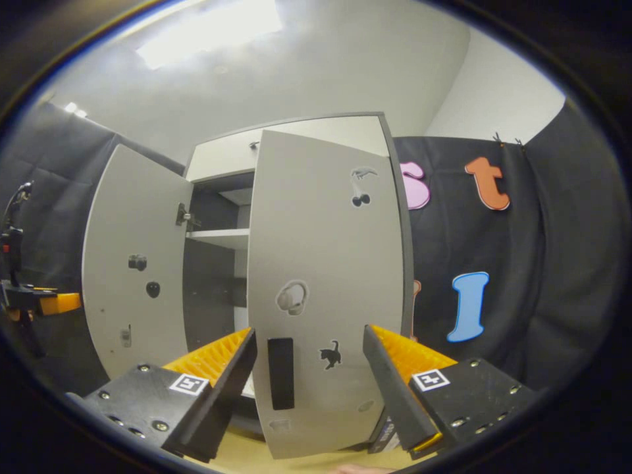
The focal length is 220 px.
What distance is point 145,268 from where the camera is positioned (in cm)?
31.0

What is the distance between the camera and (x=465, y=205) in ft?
2.174

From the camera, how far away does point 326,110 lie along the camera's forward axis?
1.818 metres

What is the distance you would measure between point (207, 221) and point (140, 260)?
0.257 meters

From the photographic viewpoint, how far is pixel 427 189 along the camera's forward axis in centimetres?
73.4

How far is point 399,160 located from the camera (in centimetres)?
79.7

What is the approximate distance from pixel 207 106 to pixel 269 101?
2.062 feet

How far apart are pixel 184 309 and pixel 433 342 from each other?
0.837 meters

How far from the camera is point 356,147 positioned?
0.389 m

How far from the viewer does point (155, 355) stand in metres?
0.275

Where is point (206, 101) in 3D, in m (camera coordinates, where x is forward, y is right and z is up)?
(1.410, -1.017, 1.485)

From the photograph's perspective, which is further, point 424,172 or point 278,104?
point 278,104

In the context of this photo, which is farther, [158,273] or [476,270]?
[476,270]

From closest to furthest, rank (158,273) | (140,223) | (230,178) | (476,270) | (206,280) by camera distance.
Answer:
(140,223)
(158,273)
(230,178)
(206,280)
(476,270)

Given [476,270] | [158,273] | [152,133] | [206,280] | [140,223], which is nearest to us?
[140,223]

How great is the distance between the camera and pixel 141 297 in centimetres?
28.6

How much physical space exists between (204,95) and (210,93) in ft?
0.224

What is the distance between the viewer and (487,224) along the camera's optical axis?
0.617 metres

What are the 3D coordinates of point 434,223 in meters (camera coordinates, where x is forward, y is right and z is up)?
(0.702, 0.446, 0.059)

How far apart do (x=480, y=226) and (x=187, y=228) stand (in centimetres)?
96.3

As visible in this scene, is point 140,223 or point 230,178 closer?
point 140,223

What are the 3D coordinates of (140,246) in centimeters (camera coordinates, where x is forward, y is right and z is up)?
(30.0, -33.3, -1.8)

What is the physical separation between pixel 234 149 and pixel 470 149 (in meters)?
0.945
